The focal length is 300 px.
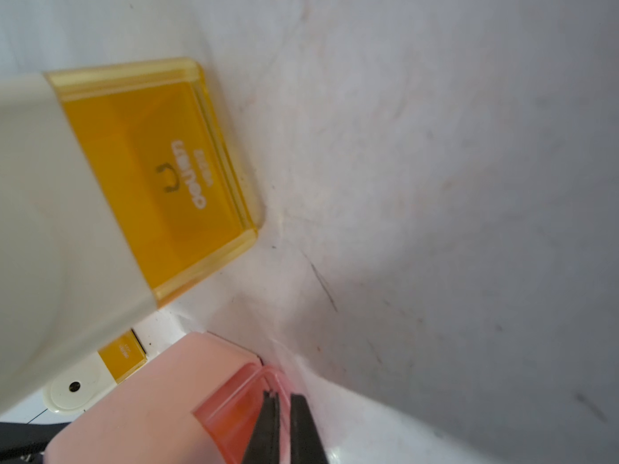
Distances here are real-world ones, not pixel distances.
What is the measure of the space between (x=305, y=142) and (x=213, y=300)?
0.300 ft

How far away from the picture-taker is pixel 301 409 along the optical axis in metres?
0.084

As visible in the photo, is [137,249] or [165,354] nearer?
[137,249]

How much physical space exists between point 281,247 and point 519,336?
56mm

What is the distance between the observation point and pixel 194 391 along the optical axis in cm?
10.9

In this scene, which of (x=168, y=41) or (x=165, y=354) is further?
(x=165, y=354)

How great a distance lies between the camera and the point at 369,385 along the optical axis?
86mm

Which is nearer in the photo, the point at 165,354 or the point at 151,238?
the point at 151,238

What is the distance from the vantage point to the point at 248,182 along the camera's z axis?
83 millimetres

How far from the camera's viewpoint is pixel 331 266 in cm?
7.6

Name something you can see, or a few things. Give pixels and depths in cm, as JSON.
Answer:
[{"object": "translucent pink tray", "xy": [233, 408], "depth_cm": 10.3}]

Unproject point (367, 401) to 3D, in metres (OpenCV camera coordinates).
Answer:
(0.017, 0.047, 0.090)

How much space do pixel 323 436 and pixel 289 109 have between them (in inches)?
4.49

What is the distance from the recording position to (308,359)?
0.101 meters

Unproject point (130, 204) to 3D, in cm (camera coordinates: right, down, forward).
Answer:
(-3.7, -0.5, 5.9)

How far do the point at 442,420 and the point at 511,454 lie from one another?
14 millimetres

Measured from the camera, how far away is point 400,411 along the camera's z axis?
0.270 feet

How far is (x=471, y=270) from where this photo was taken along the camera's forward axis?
2.17 inches
